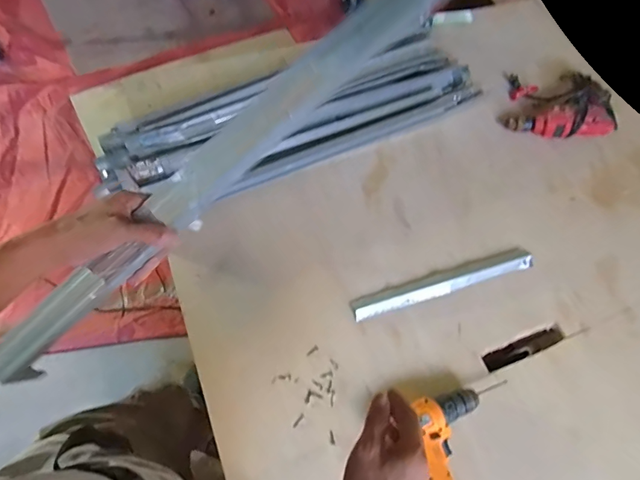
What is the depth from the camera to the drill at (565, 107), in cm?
103.1
